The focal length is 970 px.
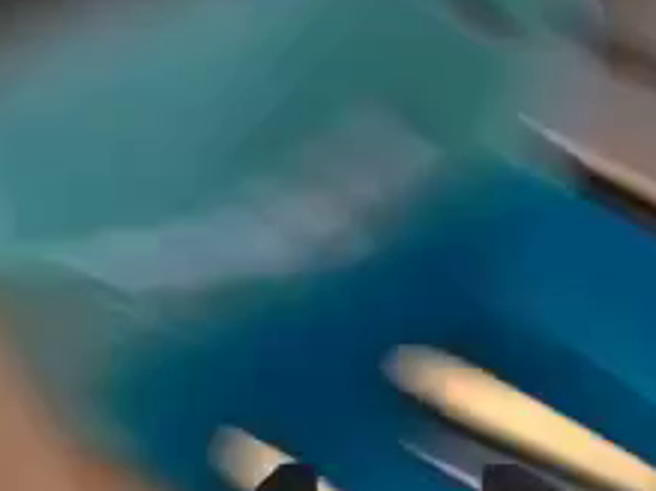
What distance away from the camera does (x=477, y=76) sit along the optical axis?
1.547 ft

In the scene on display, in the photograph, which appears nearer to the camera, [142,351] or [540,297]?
[142,351]

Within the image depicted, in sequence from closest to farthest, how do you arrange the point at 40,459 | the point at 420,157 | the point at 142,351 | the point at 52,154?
the point at 142,351
the point at 40,459
the point at 52,154
the point at 420,157

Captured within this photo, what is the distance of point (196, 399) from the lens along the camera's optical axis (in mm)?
357

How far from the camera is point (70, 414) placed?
1.222 ft

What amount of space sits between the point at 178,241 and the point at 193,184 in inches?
1.31

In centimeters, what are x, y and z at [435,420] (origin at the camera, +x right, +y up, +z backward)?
(4.2, -6.8, -37.5)

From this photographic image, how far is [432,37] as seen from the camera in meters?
0.494

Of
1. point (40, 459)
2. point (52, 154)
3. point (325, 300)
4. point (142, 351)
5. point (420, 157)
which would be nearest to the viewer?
point (142, 351)

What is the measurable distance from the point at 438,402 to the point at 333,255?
69 millimetres

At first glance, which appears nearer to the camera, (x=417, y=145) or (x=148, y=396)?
(x=148, y=396)

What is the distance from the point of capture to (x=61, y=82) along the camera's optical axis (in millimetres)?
472

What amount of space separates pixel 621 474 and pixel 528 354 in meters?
0.074

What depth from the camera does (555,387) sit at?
37.4 centimetres

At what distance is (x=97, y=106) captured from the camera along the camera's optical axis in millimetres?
485

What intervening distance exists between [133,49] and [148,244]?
0.326 ft

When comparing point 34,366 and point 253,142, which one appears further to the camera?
point 253,142

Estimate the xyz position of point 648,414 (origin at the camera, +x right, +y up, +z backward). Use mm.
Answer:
(118, -63, -356)

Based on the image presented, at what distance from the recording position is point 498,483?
0.098 m

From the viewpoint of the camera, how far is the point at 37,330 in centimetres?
33.2

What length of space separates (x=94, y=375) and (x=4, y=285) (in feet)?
0.163

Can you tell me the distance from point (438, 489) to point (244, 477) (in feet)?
0.233

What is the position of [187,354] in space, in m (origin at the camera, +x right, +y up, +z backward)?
(-0.051, -0.040, -0.349)
